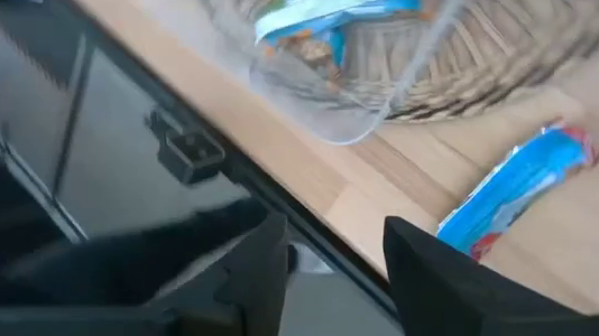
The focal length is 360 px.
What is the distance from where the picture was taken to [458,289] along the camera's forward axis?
0.205 feet

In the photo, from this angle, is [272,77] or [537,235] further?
[272,77]

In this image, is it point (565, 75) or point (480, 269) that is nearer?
point (480, 269)

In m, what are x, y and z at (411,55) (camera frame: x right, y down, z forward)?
(0.078, -0.079, 0.250)

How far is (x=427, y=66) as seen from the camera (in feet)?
0.81

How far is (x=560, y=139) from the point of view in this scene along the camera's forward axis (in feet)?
0.67

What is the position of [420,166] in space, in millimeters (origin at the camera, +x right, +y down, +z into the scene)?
(90, -1, 268)

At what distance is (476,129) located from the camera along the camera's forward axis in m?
0.24

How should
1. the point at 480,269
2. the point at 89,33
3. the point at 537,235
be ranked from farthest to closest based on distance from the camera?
the point at 89,33 > the point at 537,235 > the point at 480,269

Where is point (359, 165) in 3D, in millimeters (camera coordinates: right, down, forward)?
(49, -2, 293)

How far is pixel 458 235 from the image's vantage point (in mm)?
240

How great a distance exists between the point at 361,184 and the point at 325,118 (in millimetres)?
62

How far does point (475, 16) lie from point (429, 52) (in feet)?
0.11

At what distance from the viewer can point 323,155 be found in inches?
12.10

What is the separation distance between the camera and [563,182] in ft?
0.74

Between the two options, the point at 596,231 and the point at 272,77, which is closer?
the point at 596,231

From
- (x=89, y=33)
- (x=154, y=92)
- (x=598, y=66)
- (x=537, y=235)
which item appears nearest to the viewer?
(x=598, y=66)

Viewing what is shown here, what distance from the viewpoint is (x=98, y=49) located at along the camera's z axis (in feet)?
1.42

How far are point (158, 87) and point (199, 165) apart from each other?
0.12 metres

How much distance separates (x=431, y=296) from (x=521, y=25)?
0.689 ft

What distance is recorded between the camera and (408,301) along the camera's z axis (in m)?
0.08

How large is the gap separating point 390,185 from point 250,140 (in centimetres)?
13.9

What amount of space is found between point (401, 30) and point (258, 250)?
22.2cm
